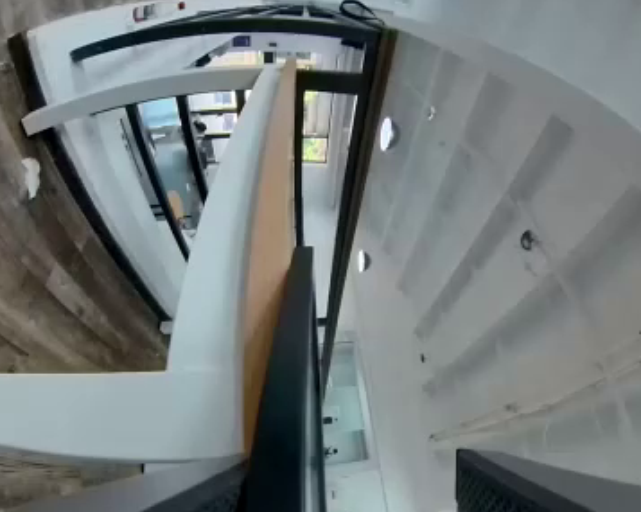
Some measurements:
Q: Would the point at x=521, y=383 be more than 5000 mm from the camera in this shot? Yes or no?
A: No.
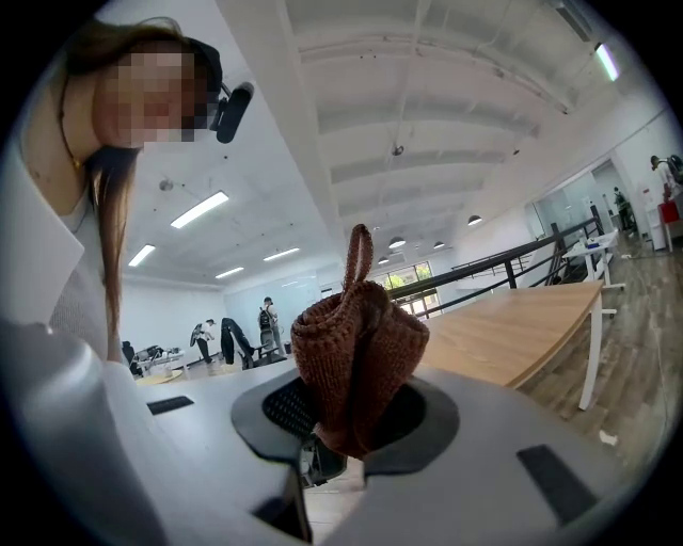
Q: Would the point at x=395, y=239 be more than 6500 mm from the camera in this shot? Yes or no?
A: No.
